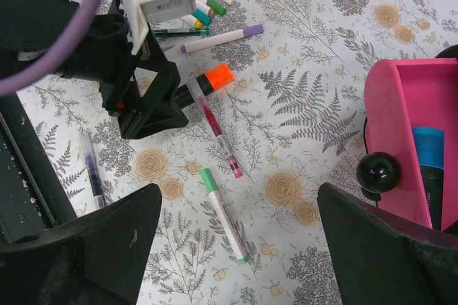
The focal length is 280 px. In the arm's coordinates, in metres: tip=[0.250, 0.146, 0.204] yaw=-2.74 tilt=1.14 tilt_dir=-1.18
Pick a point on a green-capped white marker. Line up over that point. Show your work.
Green-capped white marker: at (236, 244)
Going straight down, the gripper lands at: (237, 211)
Offset right in the image ≈ -0.001 m
Offset up in the image ≈ -0.038 m
Image right, in the arm's axes = (cos(yaw), sin(yaw)) = (cos(-2.74), sin(-2.74)) = (-0.920, -0.391)
Image up, in the arm's axes = (-sin(yaw), cos(yaw)) = (0.391, -0.920)
Move = offset right · image right + offset up · image up = -0.001 · (-0.920, -0.391) + (-0.038) · (0.391, -0.920) = (-0.014, 0.035) m
Target = tip + move = (0.250, 0.146) + (-0.014, 0.035) = (0.236, 0.181) m
Distance to move = √((-0.014)² + 0.035²) = 0.038 m
Lined up to begin with (within 0.02 m)? 0.038 ≥ 0.02, so no
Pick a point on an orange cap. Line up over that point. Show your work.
Orange cap: at (220, 76)
Going straight down, the gripper lands at: (237, 211)
Offset right in the image ≈ -0.022 m
Offset up in the image ≈ 0.178 m
Image right, in the arm's axes = (cos(yaw), sin(yaw)) = (cos(-2.74), sin(-2.74)) = (-0.920, -0.391)
Image up, in the arm's axes = (-sin(yaw), cos(yaw)) = (0.391, -0.920)
Move = offset right · image right + offset up · image up = -0.022 · (-0.920, -0.391) + 0.178 · (0.391, -0.920) = (0.090, -0.155) m
Target = tip + move = (0.250, 0.146) + (0.090, -0.155) = (0.340, -0.009) m
Distance to move = √(0.090² + (-0.155)²) = 0.179 m
Lined up to begin with (within 0.02 m)? 0.179 ≥ 0.02, so no
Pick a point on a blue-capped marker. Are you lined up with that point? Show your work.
Blue-capped marker: at (427, 136)
Going straight down, the gripper lands at: (237, 211)
Offset right in the image ≈ 0.150 m
Offset up in the image ≈ 0.048 m
Image right, in the arm's axes = (cos(yaw), sin(yaw)) = (cos(-2.74), sin(-2.74)) = (-0.920, -0.391)
Image up, in the arm's axes = (-sin(yaw), cos(yaw)) = (0.391, -0.920)
Move = offset right · image right + offset up · image up = 0.150 · (-0.920, -0.391) + 0.048 · (0.391, -0.920) = (-0.119, -0.103) m
Target = tip + move = (0.250, 0.146) + (-0.119, -0.103) = (0.131, 0.043) m
Distance to move = √((-0.119)² + (-0.103)²) = 0.157 m
Lined up (within 0.02 m)? 0.157 ≥ 0.02, so no
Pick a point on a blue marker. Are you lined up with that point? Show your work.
Blue marker: at (86, 150)
Going straight down, the gripper lands at: (237, 211)
Offset right in the image ≈ -0.192 m
Offset up in the image ≈ 0.077 m
Image right, in the arm's axes = (cos(yaw), sin(yaw)) = (cos(-2.74), sin(-2.74)) = (-0.920, -0.391)
Image up, in the arm's axes = (-sin(yaw), cos(yaw)) = (0.391, -0.920)
Move = offset right · image right + offset up · image up = -0.192 · (-0.920, -0.391) + 0.077 · (0.391, -0.920) = (0.207, 0.004) m
Target = tip + move = (0.250, 0.146) + (0.207, 0.004) = (0.457, 0.150) m
Distance to move = √(0.207² + 0.004²) = 0.207 m
Lined up (within 0.02 m)? 0.207 ≥ 0.02, so no
